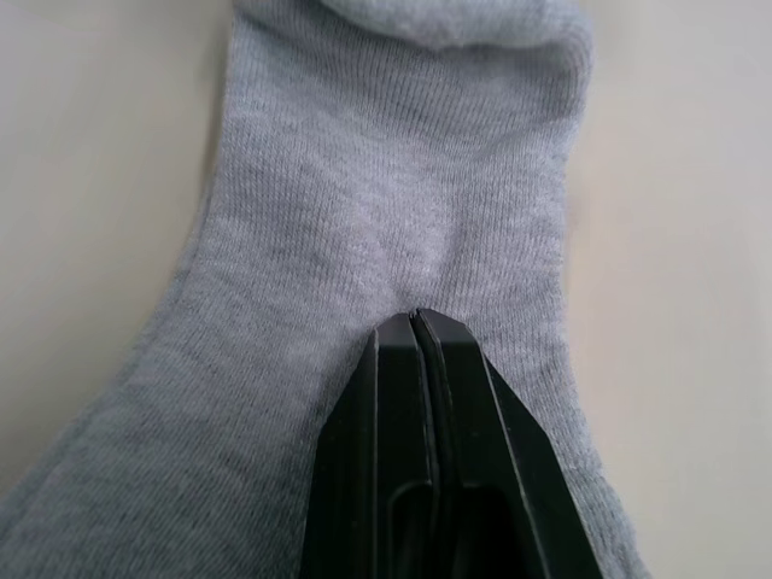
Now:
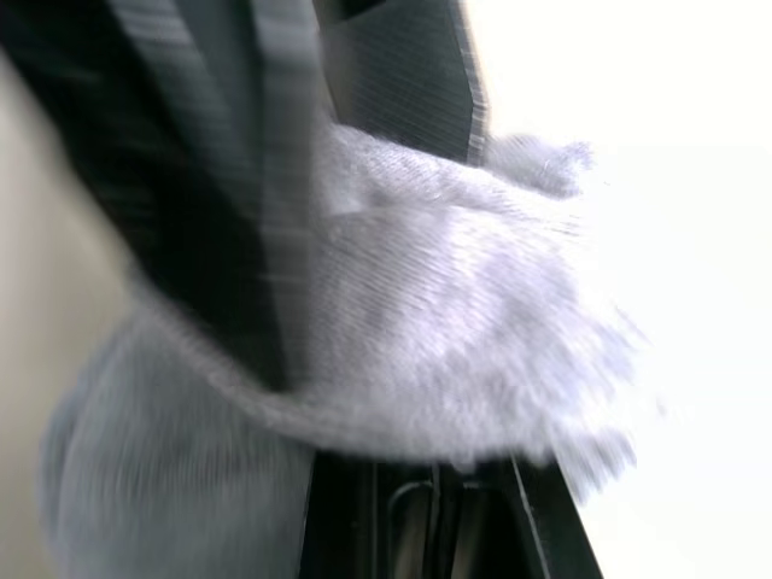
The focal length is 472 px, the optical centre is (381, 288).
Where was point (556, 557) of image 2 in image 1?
on the gripper
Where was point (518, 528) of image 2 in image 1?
on the gripper
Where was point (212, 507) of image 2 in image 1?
out of view
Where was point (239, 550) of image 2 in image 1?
out of view
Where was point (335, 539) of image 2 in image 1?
on the gripper
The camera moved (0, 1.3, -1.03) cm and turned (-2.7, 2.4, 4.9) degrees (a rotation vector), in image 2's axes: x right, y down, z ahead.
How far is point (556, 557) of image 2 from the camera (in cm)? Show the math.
Same point in image 1: it moves with the camera, so can't triangulate
Depth ≈ 5.3 cm
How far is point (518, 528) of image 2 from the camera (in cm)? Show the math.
Same point in image 1: it moves with the camera, so can't triangulate
Depth ≈ 5.6 cm
